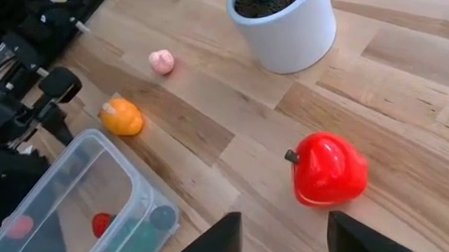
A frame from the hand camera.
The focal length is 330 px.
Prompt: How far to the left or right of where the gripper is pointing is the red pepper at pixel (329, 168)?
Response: right: 42 millimeters

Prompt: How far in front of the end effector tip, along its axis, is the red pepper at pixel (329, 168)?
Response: 128 millimeters

